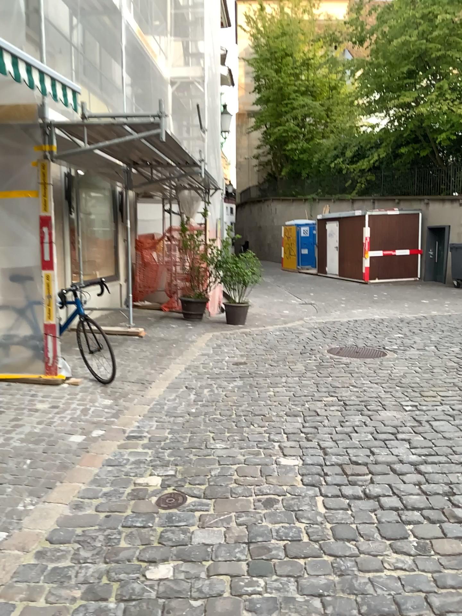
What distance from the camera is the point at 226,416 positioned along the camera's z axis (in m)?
4.11

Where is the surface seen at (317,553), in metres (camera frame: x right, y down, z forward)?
(0.39, 1.13, 2.34)

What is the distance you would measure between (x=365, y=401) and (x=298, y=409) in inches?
24.8

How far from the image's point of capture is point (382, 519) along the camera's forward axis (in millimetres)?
2600

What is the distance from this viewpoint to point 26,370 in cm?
493

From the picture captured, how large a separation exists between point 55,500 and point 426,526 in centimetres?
195

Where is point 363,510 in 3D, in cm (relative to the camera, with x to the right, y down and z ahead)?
(69, 107, 270)

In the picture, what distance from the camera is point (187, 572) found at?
7.31 feet

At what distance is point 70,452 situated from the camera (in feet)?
11.1

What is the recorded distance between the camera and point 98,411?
415cm

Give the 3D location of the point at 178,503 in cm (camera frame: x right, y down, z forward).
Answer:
(-29, 107, 280)

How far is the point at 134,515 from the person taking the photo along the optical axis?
268 cm

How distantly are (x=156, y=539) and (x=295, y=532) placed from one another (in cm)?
68

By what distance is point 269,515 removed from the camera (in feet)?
8.76

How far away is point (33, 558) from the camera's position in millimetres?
2334
